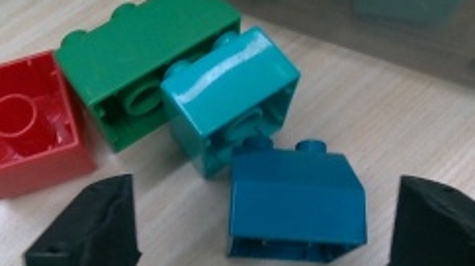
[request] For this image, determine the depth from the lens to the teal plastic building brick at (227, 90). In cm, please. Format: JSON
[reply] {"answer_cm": 10.8}
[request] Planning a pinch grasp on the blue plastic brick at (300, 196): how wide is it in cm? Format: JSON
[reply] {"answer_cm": 3.0}
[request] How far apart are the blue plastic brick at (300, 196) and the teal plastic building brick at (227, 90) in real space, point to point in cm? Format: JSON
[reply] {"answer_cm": 3.3}
